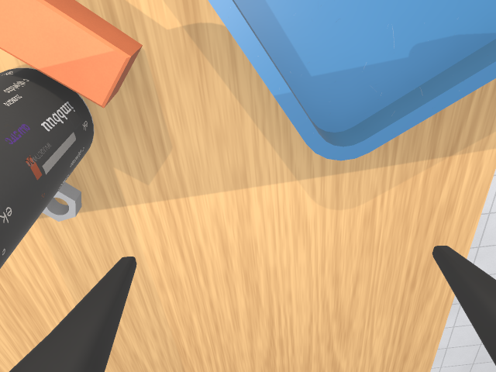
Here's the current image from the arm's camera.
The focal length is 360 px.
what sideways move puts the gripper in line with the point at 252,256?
7 millimetres to the left
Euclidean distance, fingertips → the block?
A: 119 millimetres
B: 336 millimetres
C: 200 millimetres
A
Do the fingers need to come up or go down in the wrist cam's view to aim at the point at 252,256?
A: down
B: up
A
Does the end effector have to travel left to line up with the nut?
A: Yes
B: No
A
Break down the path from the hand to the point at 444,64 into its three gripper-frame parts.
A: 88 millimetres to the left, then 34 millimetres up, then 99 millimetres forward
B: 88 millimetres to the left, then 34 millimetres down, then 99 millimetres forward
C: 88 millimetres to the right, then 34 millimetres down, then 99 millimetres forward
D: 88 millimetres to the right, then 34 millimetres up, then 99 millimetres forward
D
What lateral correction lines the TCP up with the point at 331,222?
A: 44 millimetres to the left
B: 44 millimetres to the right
B
